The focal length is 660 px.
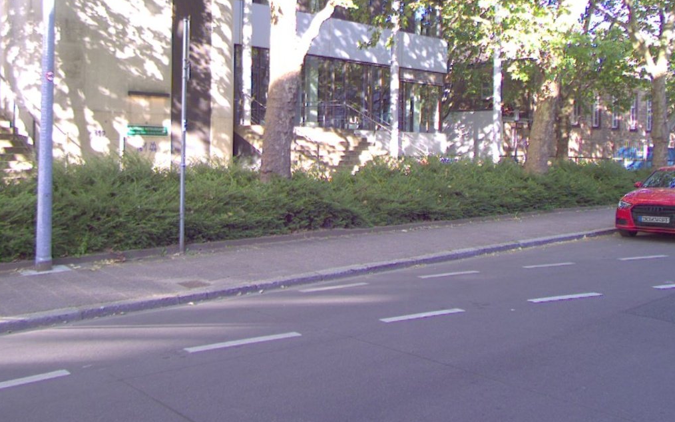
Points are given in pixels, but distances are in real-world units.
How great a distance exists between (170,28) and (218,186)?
350 inches

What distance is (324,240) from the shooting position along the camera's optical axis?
1070 centimetres

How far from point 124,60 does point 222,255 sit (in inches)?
389

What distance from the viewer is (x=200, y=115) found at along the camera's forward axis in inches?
738

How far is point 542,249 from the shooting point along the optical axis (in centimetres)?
1147

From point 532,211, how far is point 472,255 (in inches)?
235

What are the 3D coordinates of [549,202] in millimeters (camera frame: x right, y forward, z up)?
(5107, 16706, 226)

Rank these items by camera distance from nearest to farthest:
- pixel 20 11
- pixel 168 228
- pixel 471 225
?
pixel 168 228
pixel 471 225
pixel 20 11

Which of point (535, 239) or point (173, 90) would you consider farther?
point (173, 90)

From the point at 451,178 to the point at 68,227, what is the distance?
912 centimetres

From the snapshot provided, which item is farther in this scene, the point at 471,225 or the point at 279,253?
the point at 471,225

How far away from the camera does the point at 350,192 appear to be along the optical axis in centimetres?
1241

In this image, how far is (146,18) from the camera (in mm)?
17223

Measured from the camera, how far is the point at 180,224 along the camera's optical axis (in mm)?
9373

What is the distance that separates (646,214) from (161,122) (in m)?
11.9

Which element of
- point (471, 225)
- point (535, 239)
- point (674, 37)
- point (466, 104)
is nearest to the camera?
point (535, 239)

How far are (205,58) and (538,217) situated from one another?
9936 millimetres

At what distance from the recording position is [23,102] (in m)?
14.1

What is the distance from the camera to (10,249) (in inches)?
306

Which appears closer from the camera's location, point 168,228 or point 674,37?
point 168,228

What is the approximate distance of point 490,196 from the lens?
49.7 ft

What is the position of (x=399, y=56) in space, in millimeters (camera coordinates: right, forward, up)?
(2413, 26226, 5935)

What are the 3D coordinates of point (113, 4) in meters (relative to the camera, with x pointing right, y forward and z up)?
(-5.88, 16.51, 5.20)
